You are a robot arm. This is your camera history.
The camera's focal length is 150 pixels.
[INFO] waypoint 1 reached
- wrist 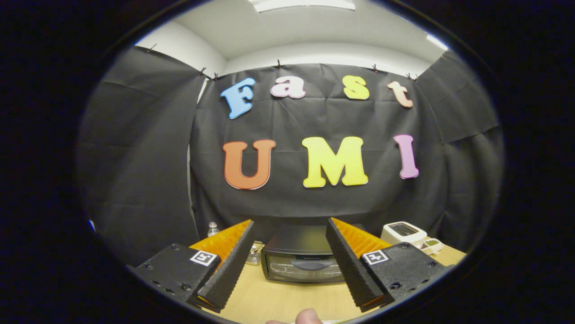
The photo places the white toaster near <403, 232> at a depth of 379 millimetres.
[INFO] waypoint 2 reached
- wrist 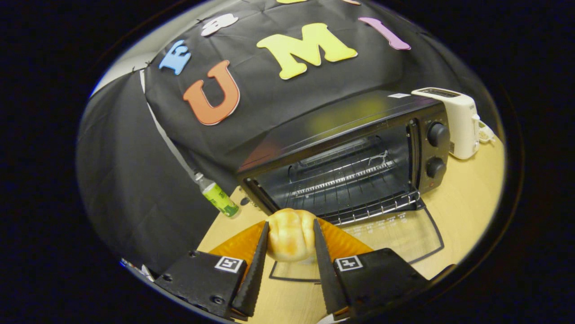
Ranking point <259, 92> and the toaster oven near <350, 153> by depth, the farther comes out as point <259, 92>.
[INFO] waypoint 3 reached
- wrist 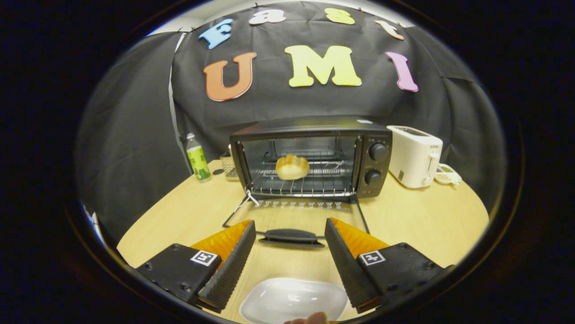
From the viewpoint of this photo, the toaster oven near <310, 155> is 509 millimetres away.
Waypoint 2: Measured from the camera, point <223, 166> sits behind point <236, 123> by 116 millimetres.
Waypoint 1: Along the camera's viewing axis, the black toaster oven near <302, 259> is 306 millimetres out.
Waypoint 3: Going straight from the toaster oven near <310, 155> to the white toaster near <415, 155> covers 344 millimetres.
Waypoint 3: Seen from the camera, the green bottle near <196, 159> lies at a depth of 429 millimetres.
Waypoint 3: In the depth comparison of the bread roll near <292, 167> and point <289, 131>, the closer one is point <289, 131>.
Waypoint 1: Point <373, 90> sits 808 millimetres from the camera.
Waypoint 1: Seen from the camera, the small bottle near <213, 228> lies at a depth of 451 millimetres.
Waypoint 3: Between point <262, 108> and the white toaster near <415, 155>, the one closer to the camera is the white toaster near <415, 155>.
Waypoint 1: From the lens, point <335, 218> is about 662 millimetres away.
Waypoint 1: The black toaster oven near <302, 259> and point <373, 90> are 1197 millimetres apart.
